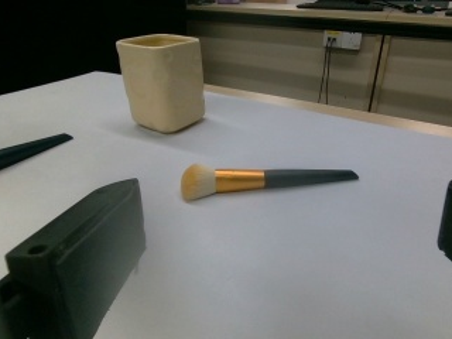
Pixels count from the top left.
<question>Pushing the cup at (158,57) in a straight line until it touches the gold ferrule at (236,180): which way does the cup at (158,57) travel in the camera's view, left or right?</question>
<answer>Right</answer>
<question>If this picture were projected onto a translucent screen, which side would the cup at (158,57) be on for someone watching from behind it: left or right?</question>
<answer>Right</answer>
